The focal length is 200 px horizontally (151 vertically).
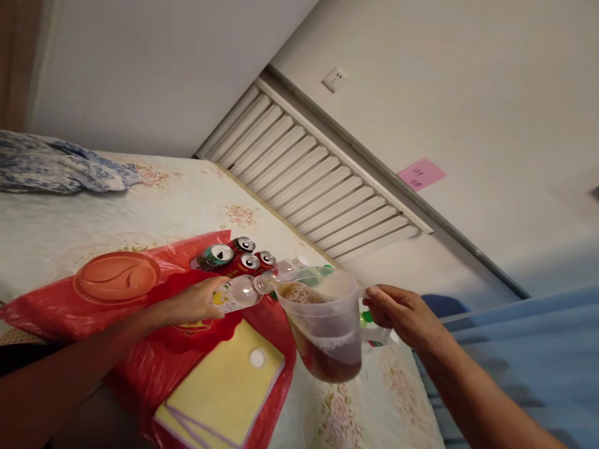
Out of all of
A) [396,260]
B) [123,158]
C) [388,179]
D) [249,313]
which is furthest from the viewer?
[396,260]

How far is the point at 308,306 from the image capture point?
296 millimetres

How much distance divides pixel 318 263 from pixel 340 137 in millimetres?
769

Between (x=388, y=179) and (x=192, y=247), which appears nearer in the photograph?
(x=192, y=247)

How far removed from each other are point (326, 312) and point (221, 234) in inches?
16.47

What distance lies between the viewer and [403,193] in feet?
3.167

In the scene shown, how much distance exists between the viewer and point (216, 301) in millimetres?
333

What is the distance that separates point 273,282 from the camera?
33.6cm

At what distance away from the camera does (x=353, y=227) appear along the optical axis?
1094mm

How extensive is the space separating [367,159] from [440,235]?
0.598m

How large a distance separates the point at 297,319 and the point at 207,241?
0.374 meters

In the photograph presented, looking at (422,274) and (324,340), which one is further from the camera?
(422,274)

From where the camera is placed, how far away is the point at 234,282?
33.9 centimetres

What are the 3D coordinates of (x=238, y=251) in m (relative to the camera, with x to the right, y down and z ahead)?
(-0.150, 0.089, 0.471)

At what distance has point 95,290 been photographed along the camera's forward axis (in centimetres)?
29.5

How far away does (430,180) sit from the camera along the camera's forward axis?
975 mm

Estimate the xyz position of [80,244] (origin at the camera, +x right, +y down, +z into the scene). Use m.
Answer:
(-0.397, 0.050, 0.323)

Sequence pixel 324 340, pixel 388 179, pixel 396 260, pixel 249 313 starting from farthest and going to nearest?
1. pixel 396 260
2. pixel 388 179
3. pixel 249 313
4. pixel 324 340

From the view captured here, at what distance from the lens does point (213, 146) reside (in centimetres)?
106.2

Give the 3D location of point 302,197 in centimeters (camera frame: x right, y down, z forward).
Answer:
(0.8, -18.7, 107.8)

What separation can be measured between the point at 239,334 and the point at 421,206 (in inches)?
39.00

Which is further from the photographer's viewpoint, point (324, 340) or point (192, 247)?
point (192, 247)

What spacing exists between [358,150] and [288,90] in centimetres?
45.5
